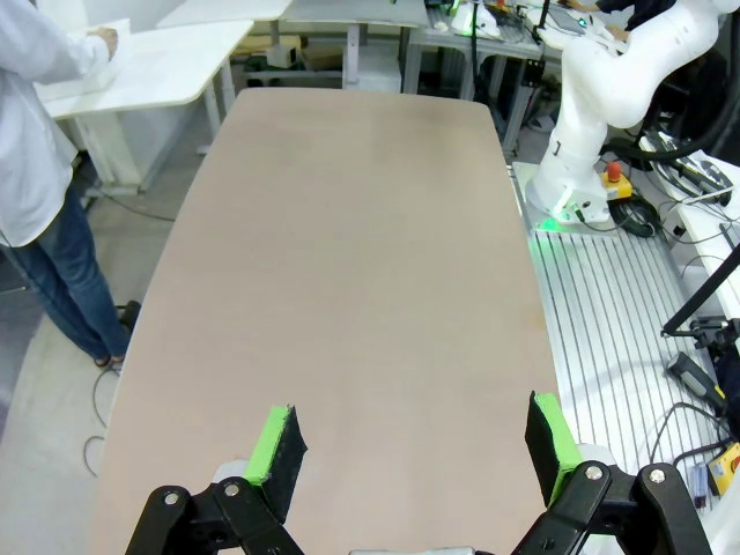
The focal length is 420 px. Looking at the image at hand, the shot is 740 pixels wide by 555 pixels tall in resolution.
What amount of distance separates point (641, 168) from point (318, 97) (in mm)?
923

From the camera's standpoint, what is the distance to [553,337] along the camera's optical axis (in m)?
0.740

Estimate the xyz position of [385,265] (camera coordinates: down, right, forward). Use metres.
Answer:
(-0.030, 0.023, 0.636)

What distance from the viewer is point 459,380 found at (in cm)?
53.1

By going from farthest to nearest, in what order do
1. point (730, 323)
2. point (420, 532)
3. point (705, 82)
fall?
point (705, 82), point (730, 323), point (420, 532)

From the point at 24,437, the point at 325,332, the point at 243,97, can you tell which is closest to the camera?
the point at 325,332

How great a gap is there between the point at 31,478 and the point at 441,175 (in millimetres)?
1760

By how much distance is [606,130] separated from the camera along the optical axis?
0.741 metres

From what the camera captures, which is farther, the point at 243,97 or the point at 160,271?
the point at 243,97

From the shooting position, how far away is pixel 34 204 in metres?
0.749

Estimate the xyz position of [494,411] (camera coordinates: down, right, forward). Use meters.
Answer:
(0.162, 0.159, 0.509)

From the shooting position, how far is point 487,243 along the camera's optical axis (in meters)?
0.675

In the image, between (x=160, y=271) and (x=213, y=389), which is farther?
(x=160, y=271)

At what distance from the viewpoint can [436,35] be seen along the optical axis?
1.660 metres

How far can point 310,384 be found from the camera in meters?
0.517

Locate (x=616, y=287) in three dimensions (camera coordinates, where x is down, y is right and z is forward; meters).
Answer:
(0.005, 0.544, 0.819)

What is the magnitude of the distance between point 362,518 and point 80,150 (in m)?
2.626

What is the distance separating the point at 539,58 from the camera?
5.637ft

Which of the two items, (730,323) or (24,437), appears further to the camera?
(24,437)

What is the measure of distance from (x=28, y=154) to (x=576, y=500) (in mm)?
1051

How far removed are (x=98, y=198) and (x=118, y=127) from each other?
464 mm

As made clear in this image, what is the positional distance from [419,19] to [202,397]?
1749mm

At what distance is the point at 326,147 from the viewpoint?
80.1 cm
